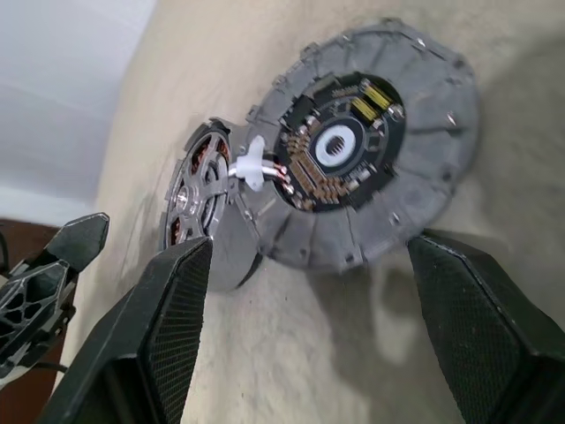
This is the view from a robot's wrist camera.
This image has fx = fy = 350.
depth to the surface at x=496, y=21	0.10 meters
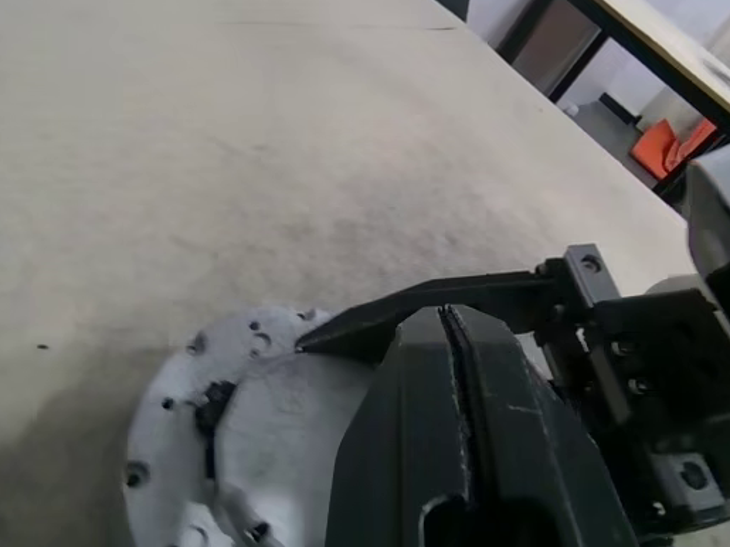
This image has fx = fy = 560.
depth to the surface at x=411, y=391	0.07 meters
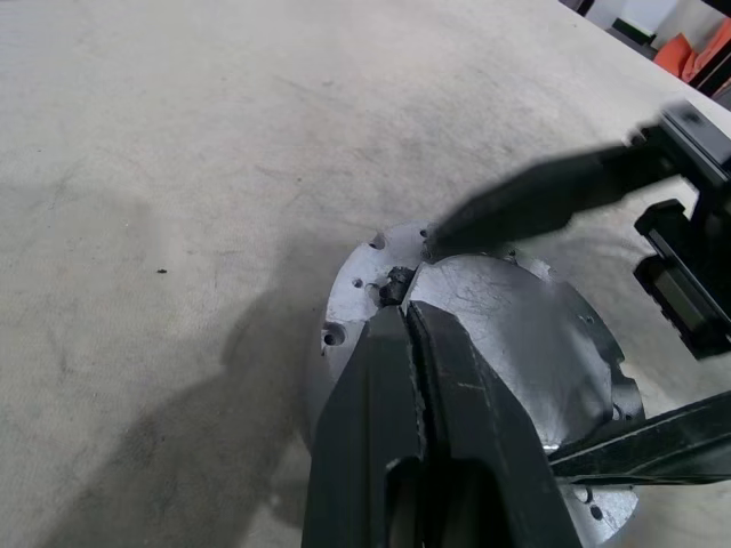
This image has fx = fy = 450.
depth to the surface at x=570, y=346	0.12 meters
